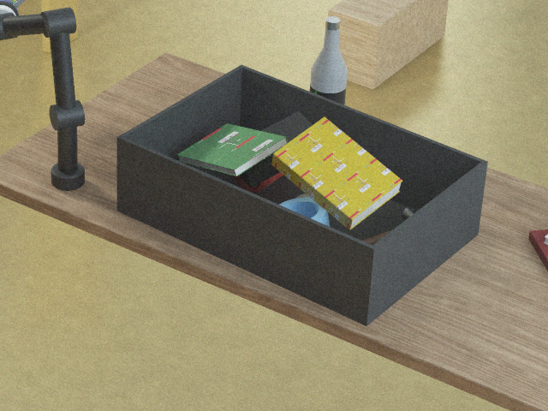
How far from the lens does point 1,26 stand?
3.461 metres

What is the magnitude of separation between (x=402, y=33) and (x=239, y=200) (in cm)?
264.0

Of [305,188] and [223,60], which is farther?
[223,60]

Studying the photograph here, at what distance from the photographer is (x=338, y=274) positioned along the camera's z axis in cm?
321.8

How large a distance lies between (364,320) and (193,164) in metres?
0.517

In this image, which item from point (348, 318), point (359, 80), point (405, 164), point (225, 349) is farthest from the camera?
point (359, 80)

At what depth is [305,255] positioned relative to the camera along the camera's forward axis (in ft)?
10.660

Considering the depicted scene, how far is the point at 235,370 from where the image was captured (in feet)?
14.723

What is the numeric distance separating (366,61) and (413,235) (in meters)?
2.541

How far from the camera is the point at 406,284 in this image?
3308 mm

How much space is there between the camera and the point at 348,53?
18.926 ft

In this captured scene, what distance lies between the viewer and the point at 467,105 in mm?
5722

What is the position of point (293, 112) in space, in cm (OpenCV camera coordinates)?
(4.0, -19.3, 365.9)

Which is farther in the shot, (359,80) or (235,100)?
(359,80)

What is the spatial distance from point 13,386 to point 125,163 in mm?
1144

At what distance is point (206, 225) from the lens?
3.376 meters

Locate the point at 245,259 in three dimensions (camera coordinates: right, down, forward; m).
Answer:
(-0.054, 0.102, 3.350)
